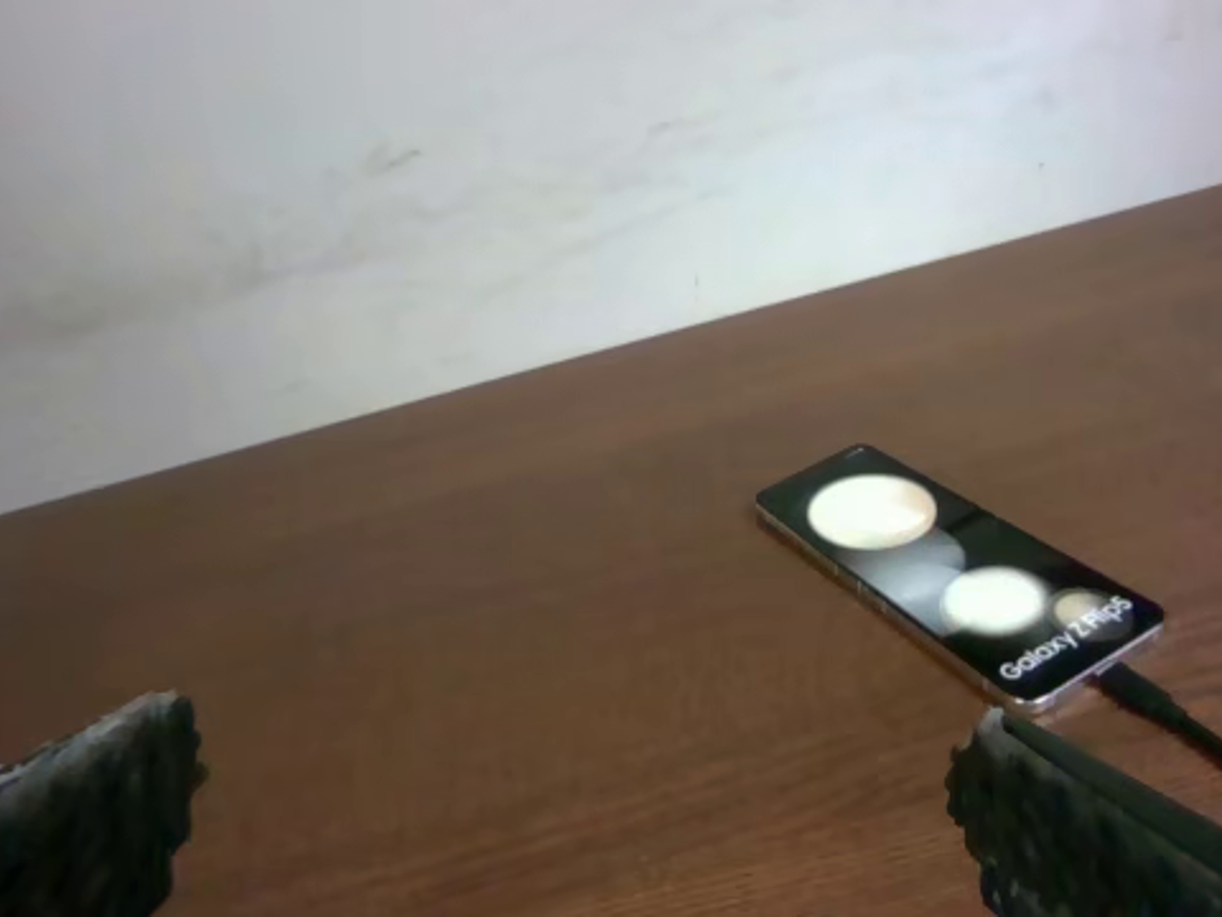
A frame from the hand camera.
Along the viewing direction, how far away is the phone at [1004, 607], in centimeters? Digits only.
31.4
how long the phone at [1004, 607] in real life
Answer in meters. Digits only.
0.166
